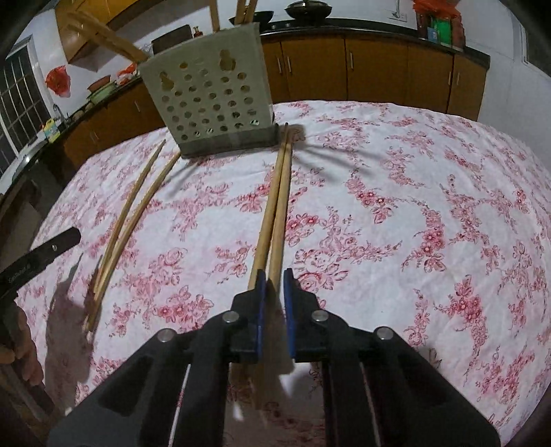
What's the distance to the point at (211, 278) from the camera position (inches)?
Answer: 5.5
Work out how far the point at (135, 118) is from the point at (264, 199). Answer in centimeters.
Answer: 180.4
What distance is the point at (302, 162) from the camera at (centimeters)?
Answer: 20.3
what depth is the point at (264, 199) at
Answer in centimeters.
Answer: 18.0
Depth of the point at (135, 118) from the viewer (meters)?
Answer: 1.303
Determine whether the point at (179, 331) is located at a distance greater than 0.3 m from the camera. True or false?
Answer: false
